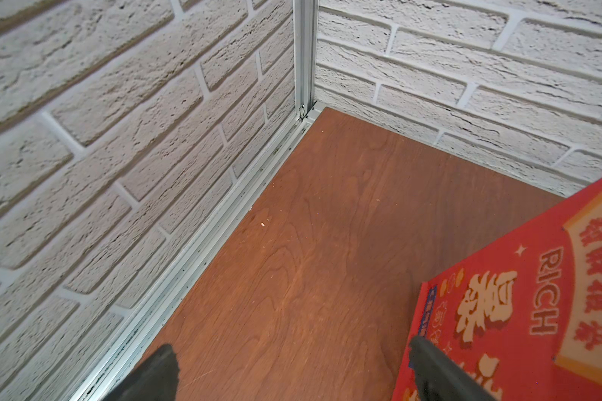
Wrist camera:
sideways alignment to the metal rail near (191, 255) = Left: 177 mm
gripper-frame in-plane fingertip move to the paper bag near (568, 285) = Right: 163 mm, then down: 22 mm
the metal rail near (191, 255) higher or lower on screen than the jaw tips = Higher
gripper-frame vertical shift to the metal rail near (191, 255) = Down: 177 mm
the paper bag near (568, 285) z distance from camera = 152 mm
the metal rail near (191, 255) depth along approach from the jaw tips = 280 mm
